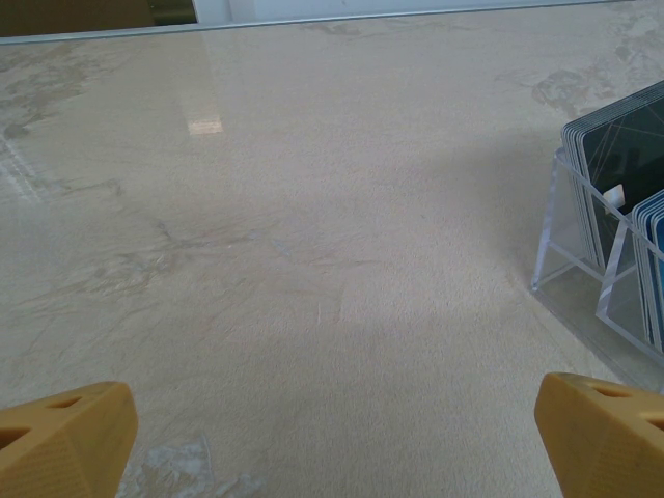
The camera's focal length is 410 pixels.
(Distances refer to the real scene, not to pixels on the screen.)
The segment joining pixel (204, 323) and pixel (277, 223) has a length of 2.5 inches.
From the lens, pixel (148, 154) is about 9.9 inches away.
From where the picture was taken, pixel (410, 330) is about 6.9 inches away.
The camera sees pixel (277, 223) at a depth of 8.5 inches.
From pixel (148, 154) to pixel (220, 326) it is 5.4 inches.
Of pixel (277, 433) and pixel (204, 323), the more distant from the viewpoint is pixel (204, 323).
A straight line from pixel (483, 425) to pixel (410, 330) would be 1.8 inches long.
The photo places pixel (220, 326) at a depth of 7.0 inches.
